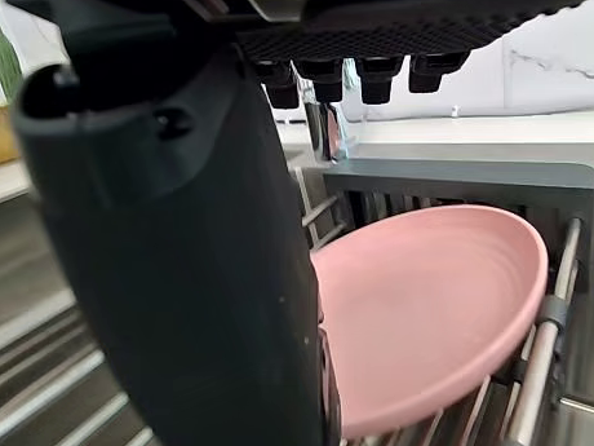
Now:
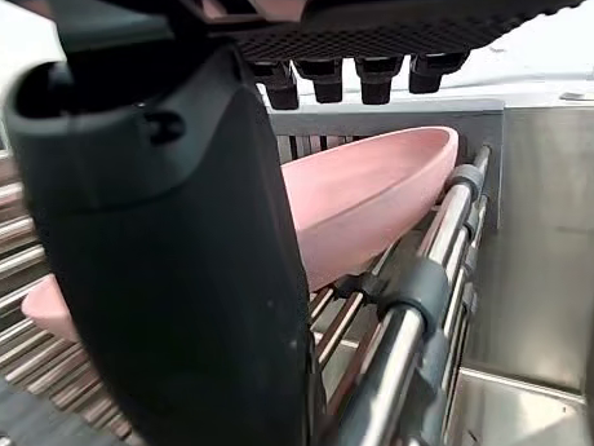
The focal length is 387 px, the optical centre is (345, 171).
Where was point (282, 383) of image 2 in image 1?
on the gripper
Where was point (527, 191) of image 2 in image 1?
out of view
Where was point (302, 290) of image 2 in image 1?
on the gripper
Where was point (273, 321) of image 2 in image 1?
on the gripper
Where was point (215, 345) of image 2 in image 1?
on the gripper
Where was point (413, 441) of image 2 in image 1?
out of view
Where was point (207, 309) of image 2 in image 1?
on the gripper
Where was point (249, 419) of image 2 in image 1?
on the gripper
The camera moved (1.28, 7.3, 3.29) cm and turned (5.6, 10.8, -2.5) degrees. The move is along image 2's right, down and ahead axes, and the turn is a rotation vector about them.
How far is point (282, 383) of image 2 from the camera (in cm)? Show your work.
In image 1: it moves with the camera, so can't triangulate
Depth ≈ 6.4 cm
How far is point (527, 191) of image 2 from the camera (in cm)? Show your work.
In image 1: out of view, so can't triangulate
Depth ≈ 23.6 cm
